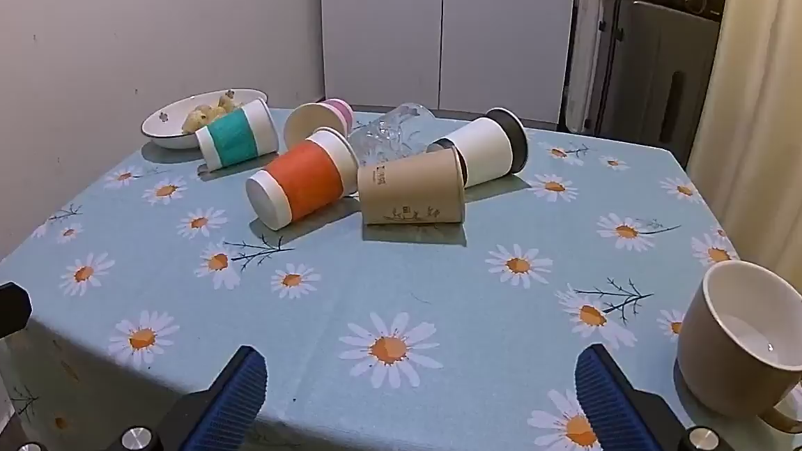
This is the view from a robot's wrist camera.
Operator: If you stood in front of the camera, facing it, which way, left or right, would you turn your head to look straight at the beige mug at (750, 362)?
Robot: left
Operator: Seen through the front of a slide of this image, which side holds the beige mug, right or left?
Robot: right
Operator: If the teal-sleeved cup at (242, 135) is tapped gently on its left side as the camera sees it, so it shifts a bit, are the paper cup at (421, 189) and the teal-sleeved cup at (242, 135) further apart or closer together afterwards?
Robot: closer together
Operator: For a person standing opposite the camera and facing it, which side of the teal-sleeved cup at (242, 135) is the paper cup at (421, 189) on from their point of view, right or left?
Robot: left
